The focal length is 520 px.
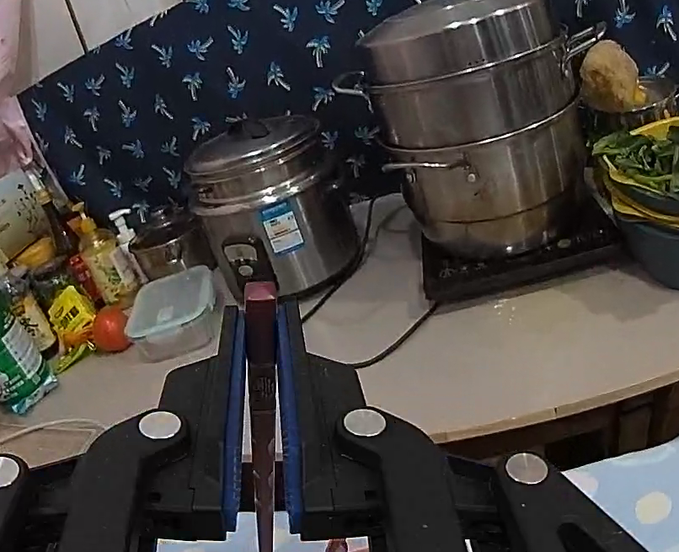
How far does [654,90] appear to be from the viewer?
686mm

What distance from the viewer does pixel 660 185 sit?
48.3 cm

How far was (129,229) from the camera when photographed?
1.08m

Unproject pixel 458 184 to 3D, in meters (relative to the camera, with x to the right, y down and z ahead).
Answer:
(0.145, -0.106, 0.610)

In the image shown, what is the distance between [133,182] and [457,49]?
850 mm

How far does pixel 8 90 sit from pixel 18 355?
0.65 meters

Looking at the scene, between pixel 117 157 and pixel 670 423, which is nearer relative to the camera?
pixel 670 423

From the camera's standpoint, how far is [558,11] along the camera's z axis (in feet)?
2.64

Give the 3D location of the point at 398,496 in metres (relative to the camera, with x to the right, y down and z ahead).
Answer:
(0.009, 0.031, 0.068)

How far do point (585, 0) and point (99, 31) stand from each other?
1033 millimetres

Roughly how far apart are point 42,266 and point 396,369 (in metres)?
0.72

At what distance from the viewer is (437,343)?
2.112 ft

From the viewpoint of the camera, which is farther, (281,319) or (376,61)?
(376,61)

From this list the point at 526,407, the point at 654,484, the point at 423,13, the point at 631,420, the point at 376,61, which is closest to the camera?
the point at 654,484

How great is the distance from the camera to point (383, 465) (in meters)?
0.07

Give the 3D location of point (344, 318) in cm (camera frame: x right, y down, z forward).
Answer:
(0.7, 6.2, 75.6)

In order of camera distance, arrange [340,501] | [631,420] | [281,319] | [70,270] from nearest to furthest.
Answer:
[340,501] → [281,319] → [631,420] → [70,270]

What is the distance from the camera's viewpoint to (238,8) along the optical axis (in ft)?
2.81

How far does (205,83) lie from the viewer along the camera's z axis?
3.100ft

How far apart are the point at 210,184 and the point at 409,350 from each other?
38.3 centimetres

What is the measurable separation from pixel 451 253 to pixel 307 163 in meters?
0.25

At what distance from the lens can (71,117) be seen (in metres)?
1.02

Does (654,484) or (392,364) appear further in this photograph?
(392,364)
